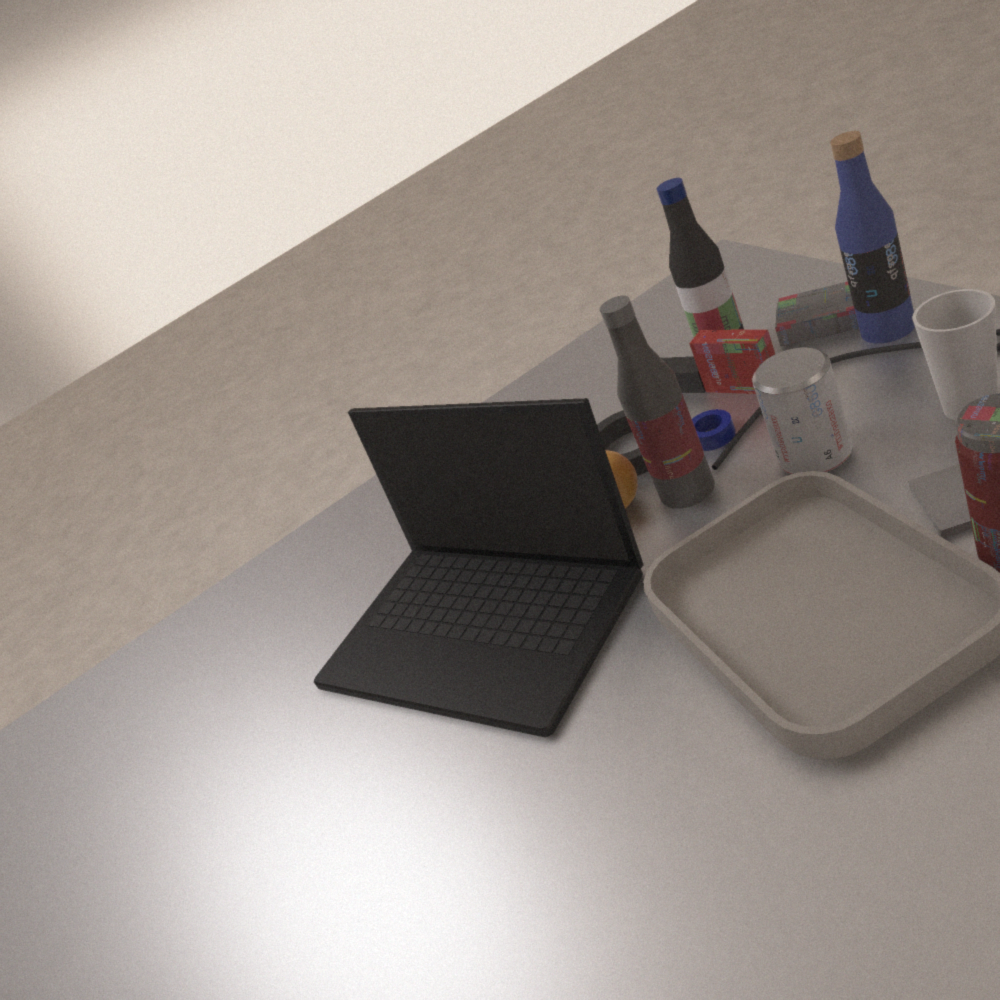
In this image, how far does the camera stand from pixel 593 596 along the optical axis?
97.7 centimetres

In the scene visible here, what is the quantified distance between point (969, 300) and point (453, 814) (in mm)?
669

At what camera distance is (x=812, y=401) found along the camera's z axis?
3.103 ft

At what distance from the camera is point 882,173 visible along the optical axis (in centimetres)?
309.4

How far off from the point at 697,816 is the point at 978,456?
1.116 ft

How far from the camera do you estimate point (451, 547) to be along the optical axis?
1126 mm

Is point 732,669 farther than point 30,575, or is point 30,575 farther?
point 30,575

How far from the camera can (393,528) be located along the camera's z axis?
124.8 centimetres

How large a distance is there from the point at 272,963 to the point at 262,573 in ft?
1.88

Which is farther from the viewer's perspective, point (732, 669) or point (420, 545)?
point (420, 545)

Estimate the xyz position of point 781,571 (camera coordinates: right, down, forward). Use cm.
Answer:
(25.6, 6.5, 91.3)

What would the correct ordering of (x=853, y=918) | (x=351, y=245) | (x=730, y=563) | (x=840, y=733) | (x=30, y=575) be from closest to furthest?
(x=853, y=918)
(x=840, y=733)
(x=730, y=563)
(x=30, y=575)
(x=351, y=245)

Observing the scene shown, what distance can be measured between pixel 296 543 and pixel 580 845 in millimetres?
667

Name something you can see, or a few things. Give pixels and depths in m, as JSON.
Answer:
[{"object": "bottle", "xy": [697, 265], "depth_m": 1.146}]

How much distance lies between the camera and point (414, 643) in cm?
103.4

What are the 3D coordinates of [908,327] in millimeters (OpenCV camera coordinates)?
(454, -192, 1118)

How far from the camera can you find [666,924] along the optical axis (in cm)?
69.8

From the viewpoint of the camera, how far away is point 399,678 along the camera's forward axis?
1.00 metres
